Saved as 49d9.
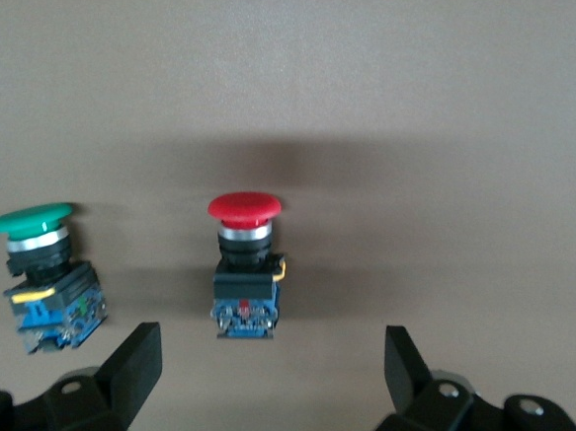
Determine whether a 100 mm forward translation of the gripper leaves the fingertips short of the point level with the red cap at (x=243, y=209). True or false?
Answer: False
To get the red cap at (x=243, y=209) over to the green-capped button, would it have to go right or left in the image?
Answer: left
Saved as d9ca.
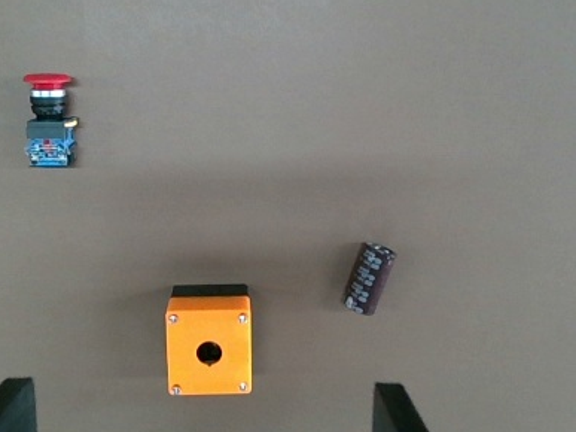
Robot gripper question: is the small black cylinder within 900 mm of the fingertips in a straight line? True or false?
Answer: True
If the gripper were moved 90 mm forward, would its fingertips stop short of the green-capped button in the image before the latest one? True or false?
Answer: False
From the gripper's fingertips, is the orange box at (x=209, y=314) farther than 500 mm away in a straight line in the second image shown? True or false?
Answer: False
